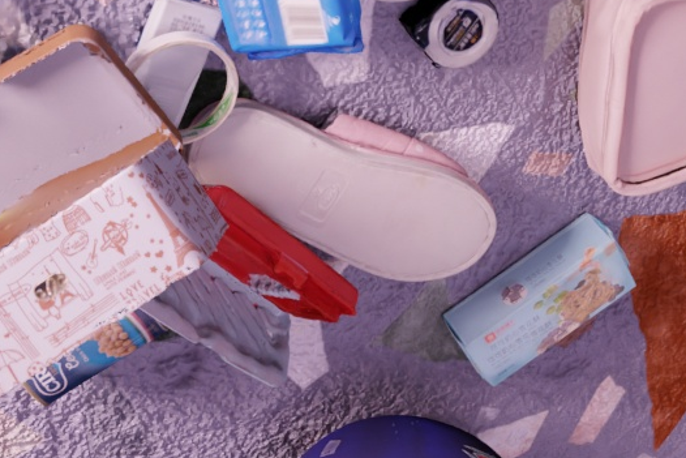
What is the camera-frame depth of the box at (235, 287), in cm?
93.5
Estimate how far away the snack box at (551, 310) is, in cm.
112.7
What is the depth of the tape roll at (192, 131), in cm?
84.1
